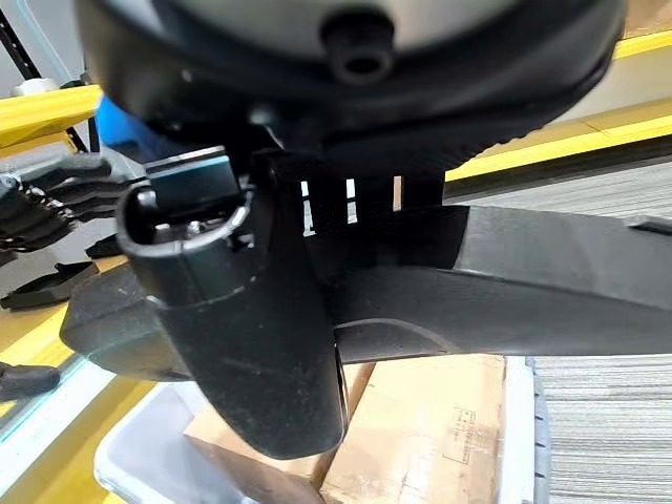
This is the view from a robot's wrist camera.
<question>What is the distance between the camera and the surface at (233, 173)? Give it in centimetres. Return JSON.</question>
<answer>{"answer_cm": 6.3}</answer>
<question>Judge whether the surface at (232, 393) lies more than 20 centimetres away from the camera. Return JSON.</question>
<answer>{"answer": false}</answer>
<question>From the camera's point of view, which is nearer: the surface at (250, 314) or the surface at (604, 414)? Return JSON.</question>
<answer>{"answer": "surface at (250, 314)"}</answer>
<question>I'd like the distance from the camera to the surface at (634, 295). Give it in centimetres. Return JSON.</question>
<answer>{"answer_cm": 9.1}</answer>
